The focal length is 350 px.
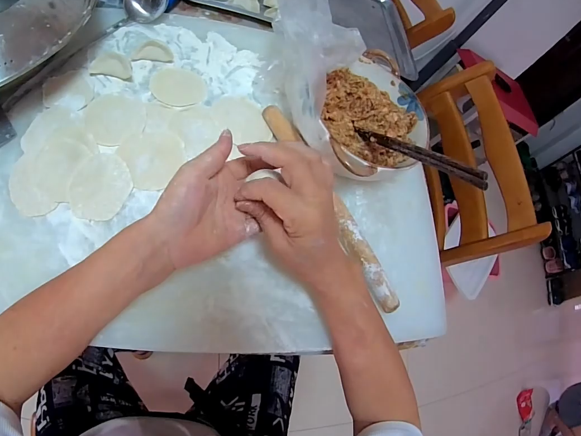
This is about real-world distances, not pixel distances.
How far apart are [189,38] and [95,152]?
0.761 ft

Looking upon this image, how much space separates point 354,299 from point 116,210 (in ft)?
0.826

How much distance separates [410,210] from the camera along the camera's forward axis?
0.476 m

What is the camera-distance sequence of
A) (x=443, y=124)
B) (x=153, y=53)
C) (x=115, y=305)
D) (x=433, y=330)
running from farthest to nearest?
1. (x=443, y=124)
2. (x=433, y=330)
3. (x=153, y=53)
4. (x=115, y=305)

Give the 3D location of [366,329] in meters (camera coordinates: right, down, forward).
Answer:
(0.078, 0.110, 0.327)

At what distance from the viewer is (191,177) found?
0.260 metres

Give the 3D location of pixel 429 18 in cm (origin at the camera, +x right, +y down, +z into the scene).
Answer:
(37.9, -50.1, 72.3)

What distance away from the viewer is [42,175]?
28.0cm

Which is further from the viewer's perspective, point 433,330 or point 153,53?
point 433,330

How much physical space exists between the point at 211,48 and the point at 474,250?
1.886 feet

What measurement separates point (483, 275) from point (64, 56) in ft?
5.076

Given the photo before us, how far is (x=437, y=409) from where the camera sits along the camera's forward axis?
59.54 inches

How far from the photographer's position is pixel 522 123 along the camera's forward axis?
134.0 cm

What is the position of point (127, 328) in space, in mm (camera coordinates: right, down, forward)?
(-147, 104, 280)

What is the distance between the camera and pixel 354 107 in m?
0.440

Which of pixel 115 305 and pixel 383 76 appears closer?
pixel 115 305

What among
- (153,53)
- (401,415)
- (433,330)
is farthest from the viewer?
(433,330)

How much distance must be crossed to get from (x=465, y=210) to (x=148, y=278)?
614 millimetres

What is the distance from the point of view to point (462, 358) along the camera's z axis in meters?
1.614

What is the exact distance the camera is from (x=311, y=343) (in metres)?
0.352

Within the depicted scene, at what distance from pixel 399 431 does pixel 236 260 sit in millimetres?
259

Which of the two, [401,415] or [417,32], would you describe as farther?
[417,32]

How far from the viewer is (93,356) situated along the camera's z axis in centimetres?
49.0
